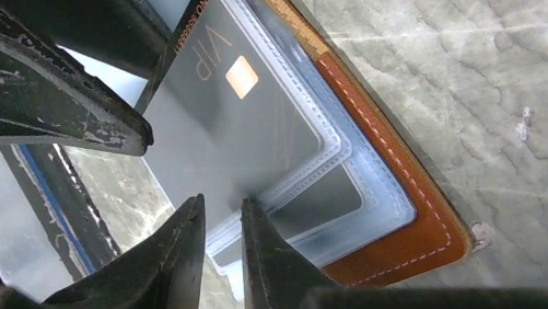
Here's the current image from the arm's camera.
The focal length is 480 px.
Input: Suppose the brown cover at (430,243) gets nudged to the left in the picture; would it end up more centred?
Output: yes
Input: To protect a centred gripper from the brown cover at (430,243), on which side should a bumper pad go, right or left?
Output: right
